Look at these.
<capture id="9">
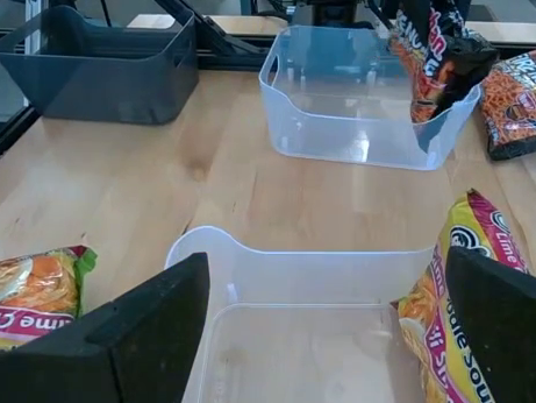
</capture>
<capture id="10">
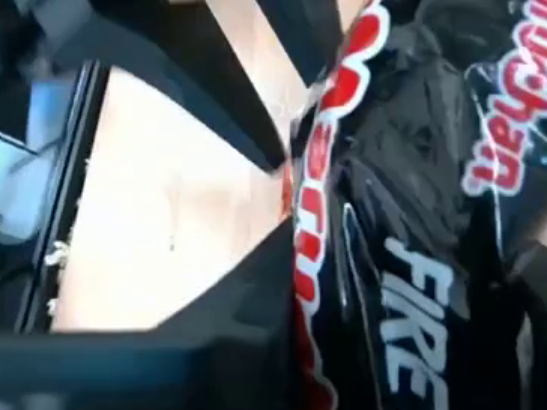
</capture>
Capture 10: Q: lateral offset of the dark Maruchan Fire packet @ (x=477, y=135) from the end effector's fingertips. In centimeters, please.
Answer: 0.9 to the right
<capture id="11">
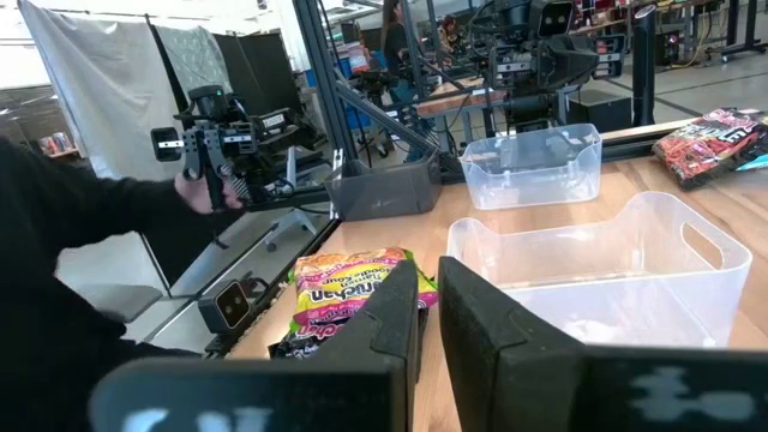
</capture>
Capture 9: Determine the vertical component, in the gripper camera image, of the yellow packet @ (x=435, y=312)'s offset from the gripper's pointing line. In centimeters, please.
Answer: 6.8 down
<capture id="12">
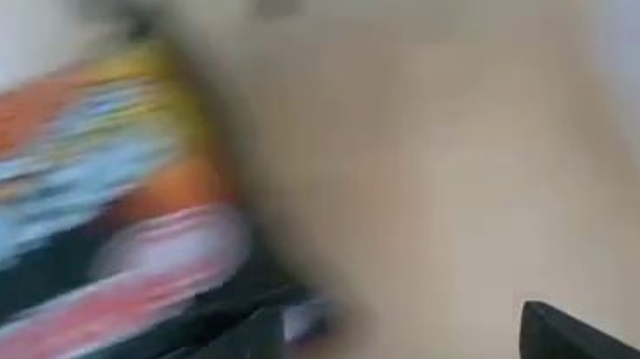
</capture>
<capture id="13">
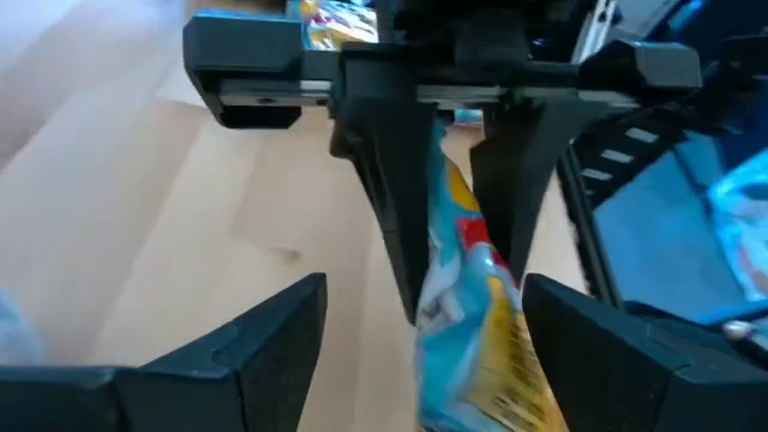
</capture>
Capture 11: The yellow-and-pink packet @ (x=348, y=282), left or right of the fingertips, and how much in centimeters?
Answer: 4.2 to the left
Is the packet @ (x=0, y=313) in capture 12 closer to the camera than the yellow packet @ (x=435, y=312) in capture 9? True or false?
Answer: True
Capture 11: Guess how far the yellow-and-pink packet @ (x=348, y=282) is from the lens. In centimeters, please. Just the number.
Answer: 36.0
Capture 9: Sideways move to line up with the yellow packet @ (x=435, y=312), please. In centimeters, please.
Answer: 7.0 to the right
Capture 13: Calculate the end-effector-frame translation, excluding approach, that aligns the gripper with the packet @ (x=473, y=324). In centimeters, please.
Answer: 1.3 to the right, 0.7 down
